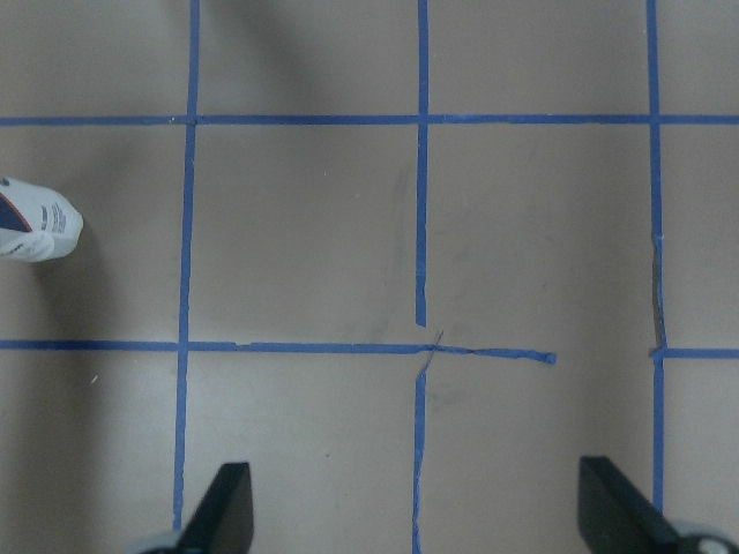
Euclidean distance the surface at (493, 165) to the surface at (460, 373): 215mm
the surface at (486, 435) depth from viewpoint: 540mm
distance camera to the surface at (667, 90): 545mm
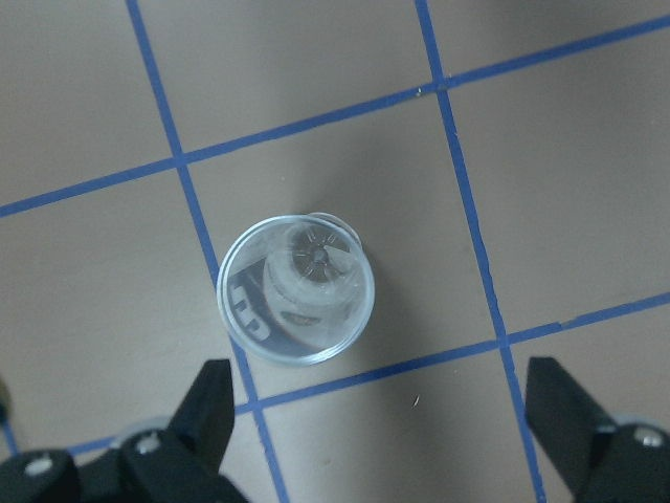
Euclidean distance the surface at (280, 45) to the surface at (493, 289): 291mm
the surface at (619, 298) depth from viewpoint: 449mm
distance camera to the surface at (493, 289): 448mm
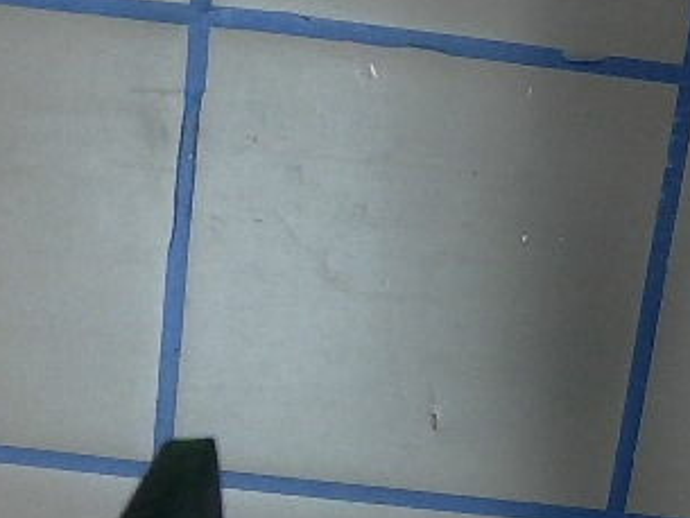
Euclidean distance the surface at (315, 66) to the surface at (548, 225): 138mm
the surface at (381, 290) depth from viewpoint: 535mm
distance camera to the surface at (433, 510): 563mm
